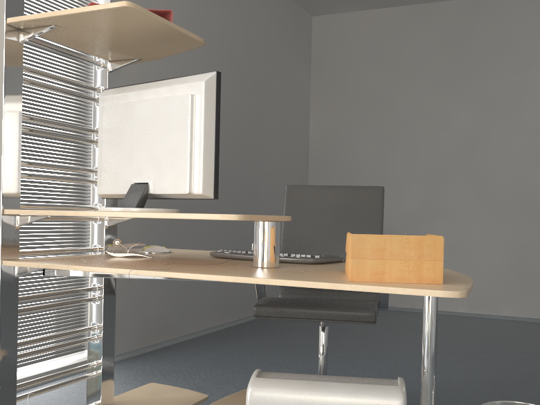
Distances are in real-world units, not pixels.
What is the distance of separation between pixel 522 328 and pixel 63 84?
4.01 meters

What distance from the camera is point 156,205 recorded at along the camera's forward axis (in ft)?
13.3

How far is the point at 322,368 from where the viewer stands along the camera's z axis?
265cm

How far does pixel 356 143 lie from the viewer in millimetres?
6207

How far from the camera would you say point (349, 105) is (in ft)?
20.5

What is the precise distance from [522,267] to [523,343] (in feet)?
4.06

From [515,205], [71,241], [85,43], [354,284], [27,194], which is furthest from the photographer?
[515,205]

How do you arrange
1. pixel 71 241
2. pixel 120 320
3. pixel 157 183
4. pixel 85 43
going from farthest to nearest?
pixel 120 320, pixel 71 241, pixel 85 43, pixel 157 183

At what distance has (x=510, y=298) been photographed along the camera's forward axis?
5.52 meters

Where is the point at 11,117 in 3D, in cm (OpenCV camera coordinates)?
(-81, -27, 197)

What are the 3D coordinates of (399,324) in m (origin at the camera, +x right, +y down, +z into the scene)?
(1.10, 1.04, 5.15)

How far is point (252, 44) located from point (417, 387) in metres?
3.24

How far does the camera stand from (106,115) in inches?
80.5

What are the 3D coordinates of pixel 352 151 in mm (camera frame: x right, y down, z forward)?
(834, -519, 6228)

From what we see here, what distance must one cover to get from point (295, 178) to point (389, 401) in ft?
15.1

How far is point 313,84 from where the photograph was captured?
6.43 meters

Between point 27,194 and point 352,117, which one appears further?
point 352,117

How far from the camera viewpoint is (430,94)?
590 cm

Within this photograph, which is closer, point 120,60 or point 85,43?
point 85,43

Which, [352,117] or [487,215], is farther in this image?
[352,117]

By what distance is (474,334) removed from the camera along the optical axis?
4.73 m

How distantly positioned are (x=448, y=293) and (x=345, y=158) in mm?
4986

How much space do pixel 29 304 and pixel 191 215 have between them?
196cm
